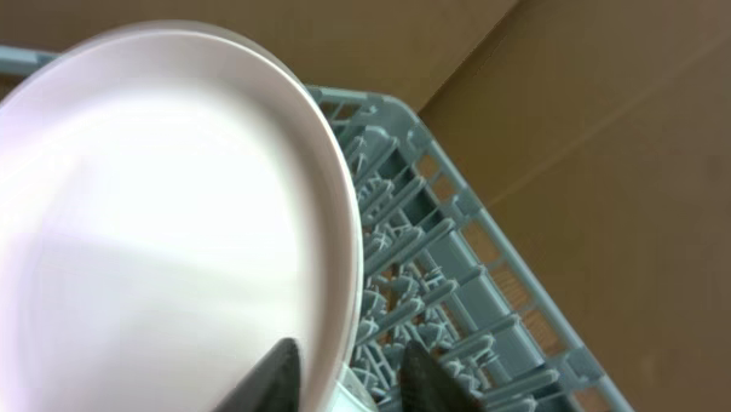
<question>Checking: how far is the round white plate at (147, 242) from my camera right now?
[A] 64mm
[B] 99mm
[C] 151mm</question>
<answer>C</answer>
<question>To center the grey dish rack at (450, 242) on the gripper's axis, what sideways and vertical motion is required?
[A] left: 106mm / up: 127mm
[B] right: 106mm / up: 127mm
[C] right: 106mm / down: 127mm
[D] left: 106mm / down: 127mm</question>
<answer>C</answer>
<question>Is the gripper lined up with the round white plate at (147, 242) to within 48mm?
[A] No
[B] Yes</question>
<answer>A</answer>
